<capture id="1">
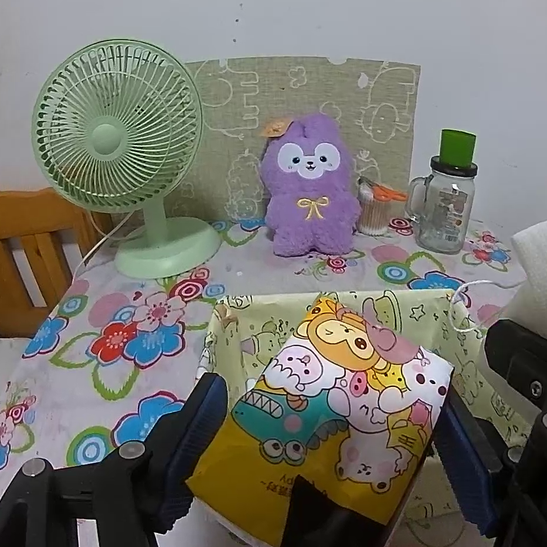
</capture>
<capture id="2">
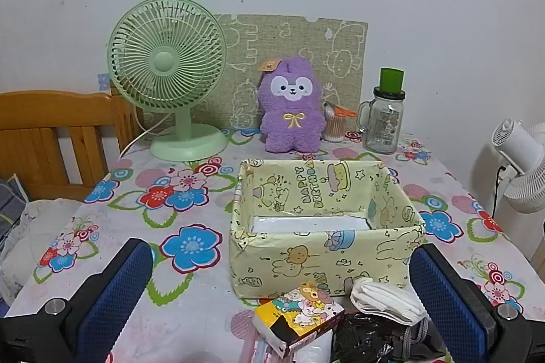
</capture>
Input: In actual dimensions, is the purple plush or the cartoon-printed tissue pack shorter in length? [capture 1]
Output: cartoon-printed tissue pack
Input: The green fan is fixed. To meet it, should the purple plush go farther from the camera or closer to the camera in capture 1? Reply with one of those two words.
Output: closer
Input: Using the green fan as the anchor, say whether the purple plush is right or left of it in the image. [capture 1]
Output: right
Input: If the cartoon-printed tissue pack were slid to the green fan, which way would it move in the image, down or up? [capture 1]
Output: up
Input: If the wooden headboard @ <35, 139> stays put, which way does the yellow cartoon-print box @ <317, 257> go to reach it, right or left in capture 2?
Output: left
